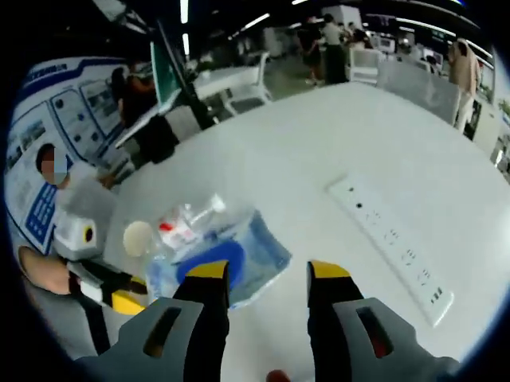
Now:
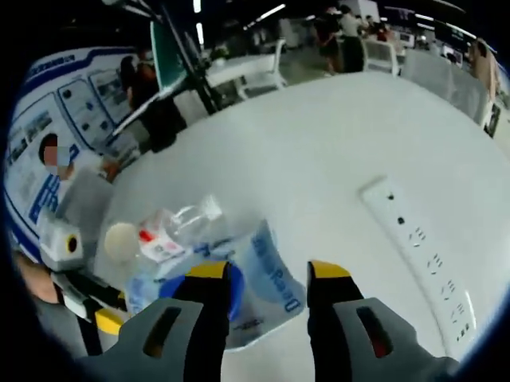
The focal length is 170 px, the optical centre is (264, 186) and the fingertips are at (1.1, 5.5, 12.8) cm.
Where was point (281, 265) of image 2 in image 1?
[271, 238]
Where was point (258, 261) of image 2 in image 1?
[254, 237]
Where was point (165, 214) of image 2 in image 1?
[180, 209]
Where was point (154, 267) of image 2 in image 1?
[170, 253]
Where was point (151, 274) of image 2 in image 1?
[168, 259]
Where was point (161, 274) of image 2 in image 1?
[177, 258]
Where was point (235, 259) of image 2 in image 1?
[237, 239]
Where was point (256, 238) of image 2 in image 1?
[252, 222]
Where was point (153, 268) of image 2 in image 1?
[170, 254]
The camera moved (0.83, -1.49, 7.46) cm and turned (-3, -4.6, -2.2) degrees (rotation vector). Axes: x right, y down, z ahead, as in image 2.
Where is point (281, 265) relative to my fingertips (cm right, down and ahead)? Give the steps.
In image 1: (271, 238)
Lens distortion: too large to triangulate
Depth ~ 13.1 cm
Right of the camera ~ 1.4 cm
Down from the camera ~ 6.6 cm
From the fingertips = (right, down, depth) - fingertips = (1.4, 6.6, 13.1) - (1.1, 5.5, 12.8) = (0.3, 1.1, 0.3) cm
Would the fingertips close on that exact spot? maybe
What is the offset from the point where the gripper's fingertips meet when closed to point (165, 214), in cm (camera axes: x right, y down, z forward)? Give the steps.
In image 1: (180, 209)
Lens distortion: too large to triangulate
Depth ~ 17.3 cm
Right of the camera ~ -11.6 cm
Down from the camera ~ 3.3 cm
From the fingertips = (right, down, depth) - fingertips = (-11.6, 3.3, 17.3) - (1.1, 5.5, 12.8) = (-12.7, -2.2, 4.5) cm
Would the fingertips close on that exact spot? no
